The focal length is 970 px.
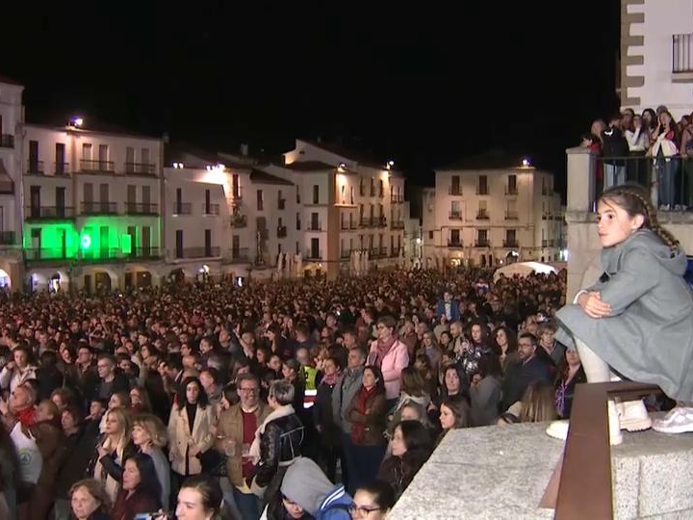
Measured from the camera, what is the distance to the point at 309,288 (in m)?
28.9

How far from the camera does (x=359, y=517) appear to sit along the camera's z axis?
189 inches

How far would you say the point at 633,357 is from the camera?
12.7 ft

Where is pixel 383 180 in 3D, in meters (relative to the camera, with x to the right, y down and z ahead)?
(2.84, -6.09, 74.64)

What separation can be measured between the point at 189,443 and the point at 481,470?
4.76m

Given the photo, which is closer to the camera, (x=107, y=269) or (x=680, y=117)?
(x=680, y=117)

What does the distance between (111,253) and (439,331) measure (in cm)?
4300

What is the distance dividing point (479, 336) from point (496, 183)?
6465 cm

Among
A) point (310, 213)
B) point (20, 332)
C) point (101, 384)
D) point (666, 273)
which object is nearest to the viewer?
point (666, 273)

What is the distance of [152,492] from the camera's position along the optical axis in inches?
233

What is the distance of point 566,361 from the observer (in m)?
7.61

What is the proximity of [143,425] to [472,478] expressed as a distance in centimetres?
346

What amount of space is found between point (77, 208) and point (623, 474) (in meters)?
50.9

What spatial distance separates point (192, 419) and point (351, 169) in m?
62.3

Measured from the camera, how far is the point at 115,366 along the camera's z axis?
31.9 feet

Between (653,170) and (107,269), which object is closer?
(653,170)

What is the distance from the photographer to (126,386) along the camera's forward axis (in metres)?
9.42

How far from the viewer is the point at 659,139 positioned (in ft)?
40.3

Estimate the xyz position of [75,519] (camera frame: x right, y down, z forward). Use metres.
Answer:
(-1.65, 1.58, 5.97)

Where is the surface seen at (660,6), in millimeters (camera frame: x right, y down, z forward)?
(4549, -3672, 13997)

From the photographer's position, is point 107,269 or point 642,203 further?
point 107,269

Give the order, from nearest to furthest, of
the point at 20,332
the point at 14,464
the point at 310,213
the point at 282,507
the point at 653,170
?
1. the point at 282,507
2. the point at 14,464
3. the point at 653,170
4. the point at 20,332
5. the point at 310,213

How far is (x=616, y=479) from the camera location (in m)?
3.67
